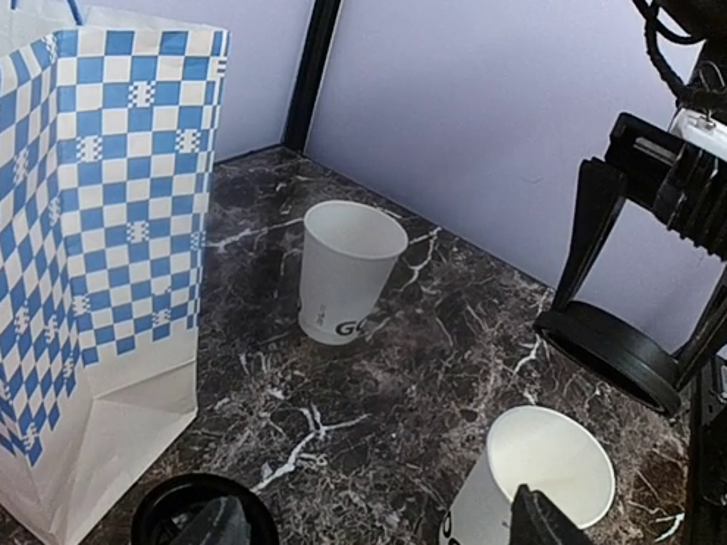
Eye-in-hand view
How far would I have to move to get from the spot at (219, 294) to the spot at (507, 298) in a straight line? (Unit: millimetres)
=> 339
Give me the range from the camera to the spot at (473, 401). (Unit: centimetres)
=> 44.6
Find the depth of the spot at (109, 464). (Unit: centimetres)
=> 27.8
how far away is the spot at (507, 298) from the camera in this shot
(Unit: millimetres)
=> 599
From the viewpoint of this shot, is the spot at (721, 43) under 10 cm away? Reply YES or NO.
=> NO
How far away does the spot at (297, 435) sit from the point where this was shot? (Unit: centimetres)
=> 37.1
